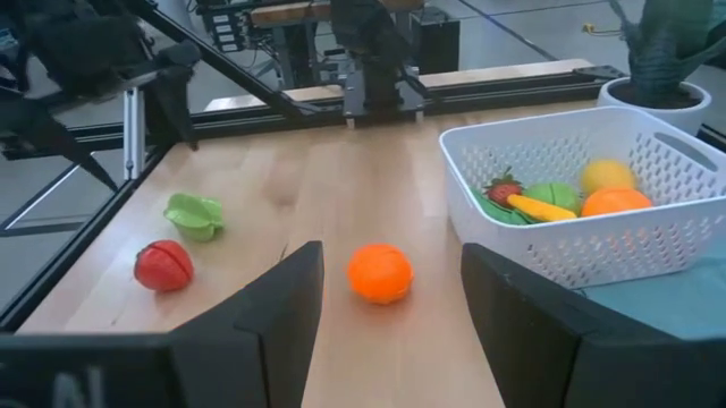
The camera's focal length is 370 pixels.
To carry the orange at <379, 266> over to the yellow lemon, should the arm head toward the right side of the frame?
Yes

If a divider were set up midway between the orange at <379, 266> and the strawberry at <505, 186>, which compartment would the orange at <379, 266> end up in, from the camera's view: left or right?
Left

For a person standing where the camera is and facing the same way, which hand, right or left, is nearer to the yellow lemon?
Right

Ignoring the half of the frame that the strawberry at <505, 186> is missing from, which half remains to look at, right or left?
Right

